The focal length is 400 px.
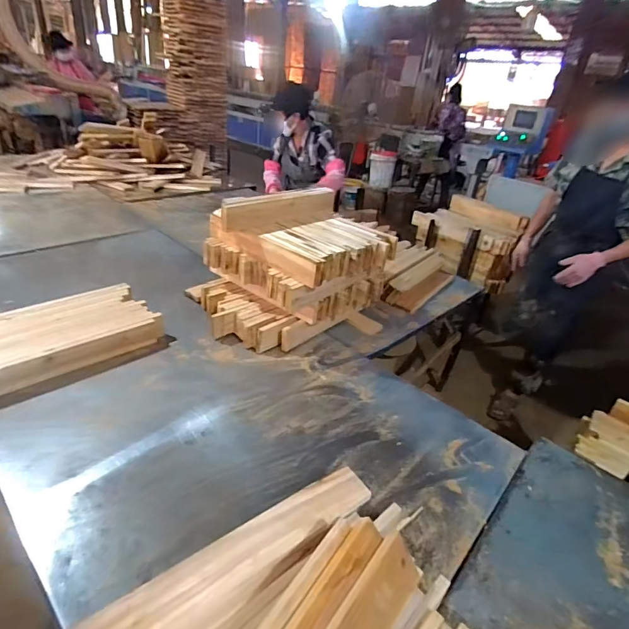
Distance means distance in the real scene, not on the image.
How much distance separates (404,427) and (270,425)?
37.3cm

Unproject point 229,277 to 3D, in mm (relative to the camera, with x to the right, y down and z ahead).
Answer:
(-334, -144, 1558)

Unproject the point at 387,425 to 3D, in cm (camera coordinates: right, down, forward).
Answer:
(19.5, 29.5, 105.7)

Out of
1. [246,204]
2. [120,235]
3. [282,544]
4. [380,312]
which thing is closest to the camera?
[282,544]

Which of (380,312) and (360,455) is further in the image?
(380,312)

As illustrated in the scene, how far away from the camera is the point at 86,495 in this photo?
0.813 meters

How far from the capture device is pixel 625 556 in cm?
81.7

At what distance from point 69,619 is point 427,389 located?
2113mm

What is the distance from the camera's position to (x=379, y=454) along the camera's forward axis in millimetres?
1000

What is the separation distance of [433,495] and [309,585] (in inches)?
17.71

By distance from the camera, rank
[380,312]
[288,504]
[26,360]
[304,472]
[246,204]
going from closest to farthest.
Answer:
[288,504] < [304,472] < [26,360] < [246,204] < [380,312]

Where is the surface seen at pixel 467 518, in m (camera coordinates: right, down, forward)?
(0.327, 0.437, 0.854)

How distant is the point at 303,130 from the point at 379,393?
6.587 ft

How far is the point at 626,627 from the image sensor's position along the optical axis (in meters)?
0.685

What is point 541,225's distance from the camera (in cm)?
231.7

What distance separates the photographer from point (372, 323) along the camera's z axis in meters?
1.532

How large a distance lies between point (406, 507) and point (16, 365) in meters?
1.005

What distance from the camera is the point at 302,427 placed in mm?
1060

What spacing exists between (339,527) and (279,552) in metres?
0.112

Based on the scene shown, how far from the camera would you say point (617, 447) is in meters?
1.330

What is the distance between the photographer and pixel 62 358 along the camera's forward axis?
1069mm

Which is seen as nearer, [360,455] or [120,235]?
[360,455]
